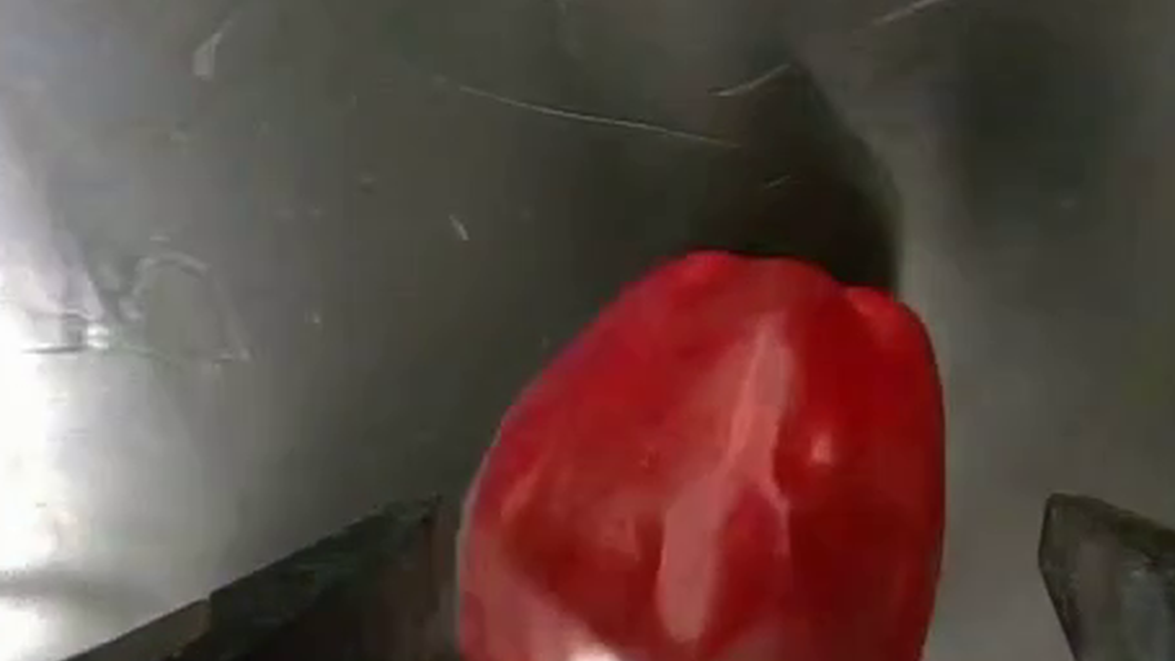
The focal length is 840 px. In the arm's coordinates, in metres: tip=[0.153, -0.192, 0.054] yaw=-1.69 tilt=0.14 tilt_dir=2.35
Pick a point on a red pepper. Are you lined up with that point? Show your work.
Red pepper: pixel (706, 566)
Where the gripper would land: (751, 527)
Error right in the image ≈ -0.005 m
Error up in the image ≈ 0.000 m
Image right, in the arm's axes = (cos(yaw), sin(yaw)) = (cos(-1.69), sin(-1.69)) = (-0.119, -0.993)
Image up, in the arm's axes = (-sin(yaw), cos(yaw)) = (0.993, -0.119)
Move = error right · image right + error up · image up = -0.005 · (-0.119, -0.993) + 0.000 · (0.993, -0.119) = (0.001, 0.005) m
Target = tip + move = (0.153, -0.192) + (0.001, 0.005) = (0.154, -0.187) m
Length of the move = √(0.001² + 0.005²) = 0.005 m
Lined up (within 0.02 m)? 0.005 < 0.02, so yes
